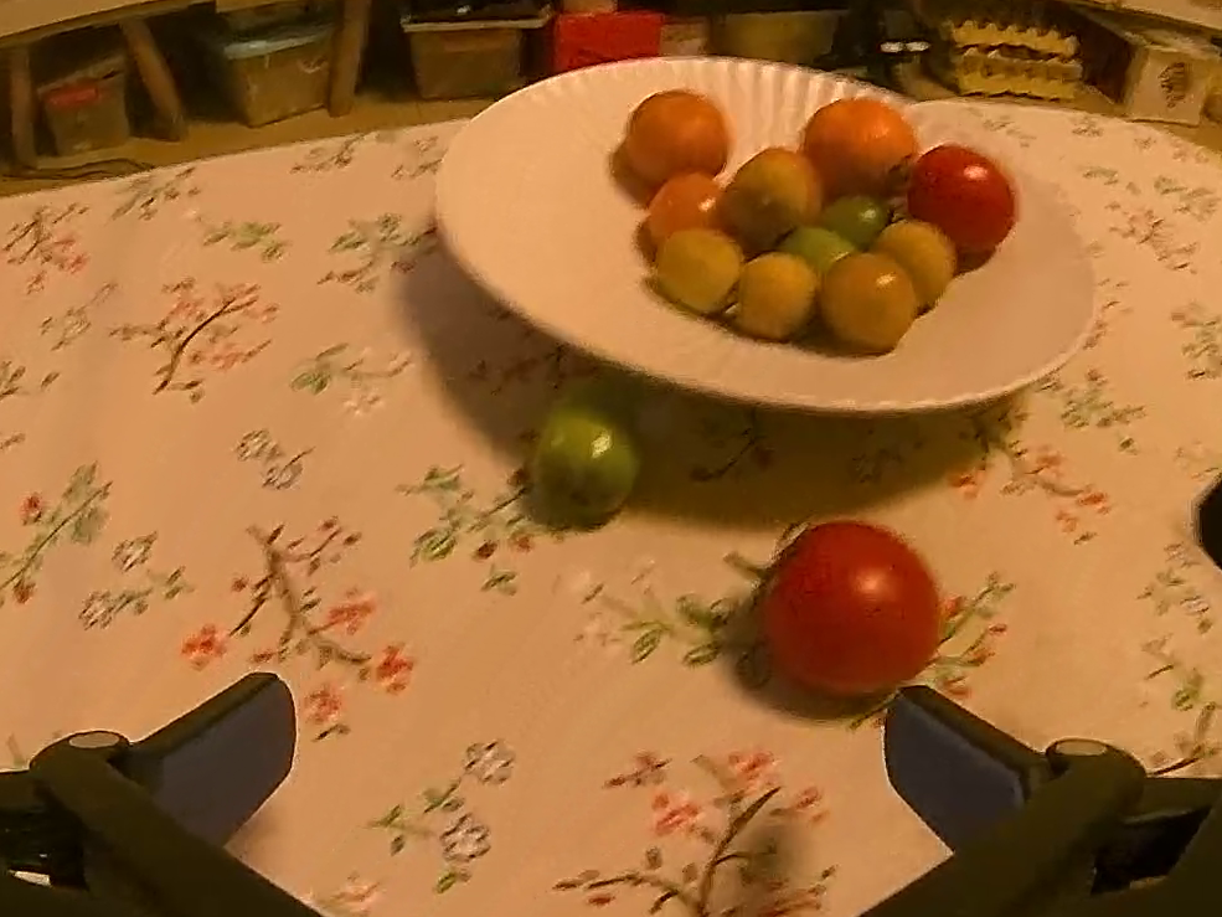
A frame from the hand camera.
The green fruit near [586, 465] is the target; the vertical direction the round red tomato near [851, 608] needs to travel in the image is up.
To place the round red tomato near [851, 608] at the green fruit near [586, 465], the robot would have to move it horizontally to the left in the image.
